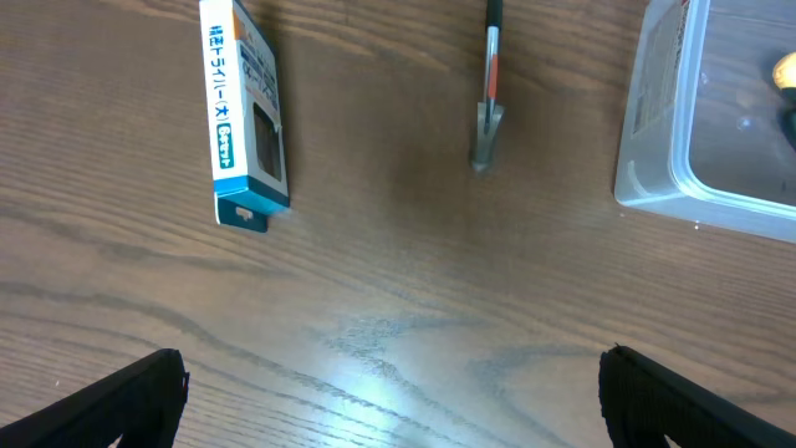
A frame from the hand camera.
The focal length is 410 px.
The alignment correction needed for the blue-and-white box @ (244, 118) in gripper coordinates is 9.2 cm to the left and 2.3 cm up.
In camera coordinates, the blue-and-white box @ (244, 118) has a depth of 23.8 cm.
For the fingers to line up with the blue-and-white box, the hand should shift 9.2 cm to the left.
